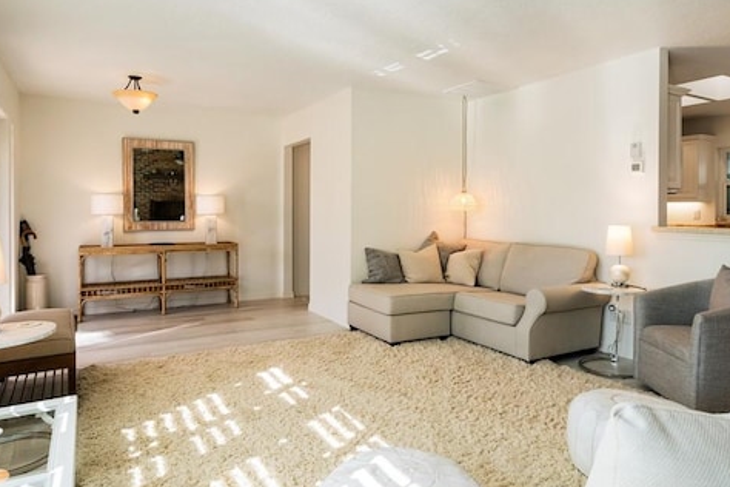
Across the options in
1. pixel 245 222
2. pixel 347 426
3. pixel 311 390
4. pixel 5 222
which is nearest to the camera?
pixel 347 426

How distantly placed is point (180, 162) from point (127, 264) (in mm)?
1426

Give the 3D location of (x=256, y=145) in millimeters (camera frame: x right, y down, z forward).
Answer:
(-1491, -1353, 6854)

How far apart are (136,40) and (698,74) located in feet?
15.9

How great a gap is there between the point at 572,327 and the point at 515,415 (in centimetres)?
147

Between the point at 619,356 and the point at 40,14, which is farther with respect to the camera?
the point at 619,356

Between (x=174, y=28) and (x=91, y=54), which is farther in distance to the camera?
(x=91, y=54)

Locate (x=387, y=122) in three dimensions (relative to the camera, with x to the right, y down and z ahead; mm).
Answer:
(247, -1330, 5417)

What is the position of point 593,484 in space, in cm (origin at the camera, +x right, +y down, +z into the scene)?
(35, 37, 79)

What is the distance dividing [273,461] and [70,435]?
0.89 meters

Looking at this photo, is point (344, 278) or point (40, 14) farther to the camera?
point (344, 278)

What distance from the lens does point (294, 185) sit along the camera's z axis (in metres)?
7.34

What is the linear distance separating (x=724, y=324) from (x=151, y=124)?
6166 mm

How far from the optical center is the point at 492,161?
5.56 metres

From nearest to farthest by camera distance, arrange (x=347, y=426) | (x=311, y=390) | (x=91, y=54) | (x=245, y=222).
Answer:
(x=347, y=426), (x=311, y=390), (x=91, y=54), (x=245, y=222)

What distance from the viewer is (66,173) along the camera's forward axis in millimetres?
5938

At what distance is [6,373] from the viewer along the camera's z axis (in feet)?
9.61

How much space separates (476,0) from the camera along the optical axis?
2963mm

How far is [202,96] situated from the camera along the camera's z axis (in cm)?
571

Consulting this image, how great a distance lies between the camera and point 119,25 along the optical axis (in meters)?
3.43

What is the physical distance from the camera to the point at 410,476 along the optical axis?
5.24ft

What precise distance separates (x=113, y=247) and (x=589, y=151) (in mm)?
5210

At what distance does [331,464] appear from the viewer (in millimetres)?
2453
